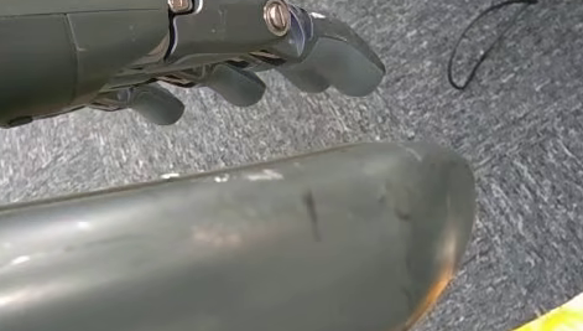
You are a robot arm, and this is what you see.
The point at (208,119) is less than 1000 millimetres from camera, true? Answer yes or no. Yes.
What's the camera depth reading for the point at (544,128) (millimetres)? Around 564 millimetres.
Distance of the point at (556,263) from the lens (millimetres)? Around 506 millimetres.
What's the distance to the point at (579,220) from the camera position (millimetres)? Around 515 millimetres.
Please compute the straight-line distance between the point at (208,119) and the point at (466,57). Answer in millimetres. Around 335 millimetres.
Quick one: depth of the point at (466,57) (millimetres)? Around 633 millimetres.
